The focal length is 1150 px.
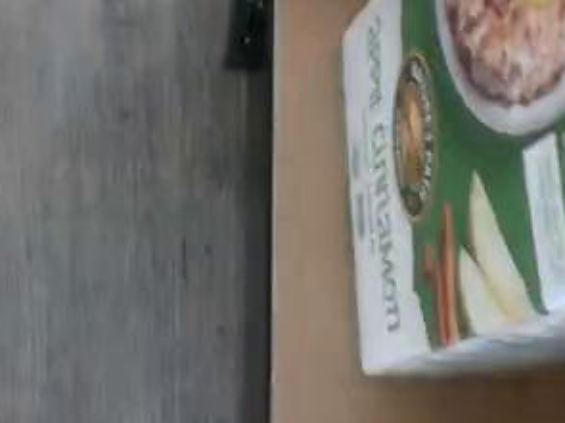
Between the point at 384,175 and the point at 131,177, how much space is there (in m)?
0.157

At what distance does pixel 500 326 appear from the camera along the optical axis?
0.923 feet

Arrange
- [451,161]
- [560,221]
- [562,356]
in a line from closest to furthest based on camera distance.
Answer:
[560,221], [451,161], [562,356]

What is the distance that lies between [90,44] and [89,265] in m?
0.097

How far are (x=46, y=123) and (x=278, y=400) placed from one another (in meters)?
0.168

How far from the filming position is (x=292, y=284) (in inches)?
16.03

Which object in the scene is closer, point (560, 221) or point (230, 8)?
point (560, 221)

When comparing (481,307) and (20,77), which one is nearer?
(481,307)

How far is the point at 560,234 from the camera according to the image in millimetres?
248

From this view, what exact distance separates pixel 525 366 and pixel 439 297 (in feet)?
0.224

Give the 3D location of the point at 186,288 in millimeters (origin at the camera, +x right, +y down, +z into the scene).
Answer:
(-40, 32, 480)

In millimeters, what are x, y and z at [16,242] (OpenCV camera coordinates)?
(-109, 13, 472)

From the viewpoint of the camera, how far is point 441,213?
0.314 metres

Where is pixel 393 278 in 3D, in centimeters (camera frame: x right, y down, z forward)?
(3.4, 2.1, 35.6)

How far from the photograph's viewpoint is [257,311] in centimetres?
47.6

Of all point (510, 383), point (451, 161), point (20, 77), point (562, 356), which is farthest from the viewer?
point (20, 77)

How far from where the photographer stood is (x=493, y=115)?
0.281 meters

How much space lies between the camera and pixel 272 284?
0.409m

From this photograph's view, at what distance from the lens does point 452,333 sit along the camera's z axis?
1.020 ft

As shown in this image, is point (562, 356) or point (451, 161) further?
point (562, 356)

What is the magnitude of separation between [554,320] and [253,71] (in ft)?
0.890

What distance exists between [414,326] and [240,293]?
0.506 ft

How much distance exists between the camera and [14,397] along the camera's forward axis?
17.96 inches
